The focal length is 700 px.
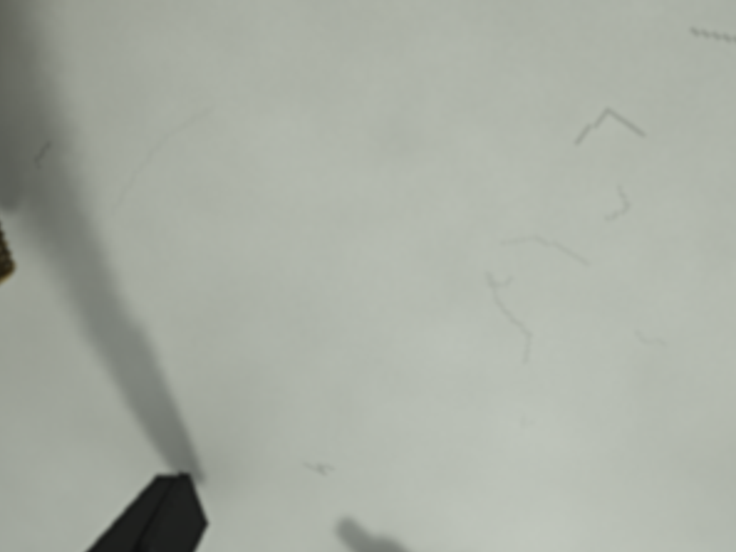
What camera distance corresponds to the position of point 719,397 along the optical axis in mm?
96

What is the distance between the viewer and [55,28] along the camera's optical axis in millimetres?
88

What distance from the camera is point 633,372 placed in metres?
0.097

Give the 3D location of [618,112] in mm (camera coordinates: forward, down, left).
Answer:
(80, -20, -30)

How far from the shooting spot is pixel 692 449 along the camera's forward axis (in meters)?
0.102

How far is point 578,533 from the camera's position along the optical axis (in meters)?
0.115

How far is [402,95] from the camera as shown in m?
0.084

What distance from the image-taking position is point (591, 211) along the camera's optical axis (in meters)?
0.086

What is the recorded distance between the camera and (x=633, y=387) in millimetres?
98

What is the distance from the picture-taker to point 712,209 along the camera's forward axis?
8.3cm
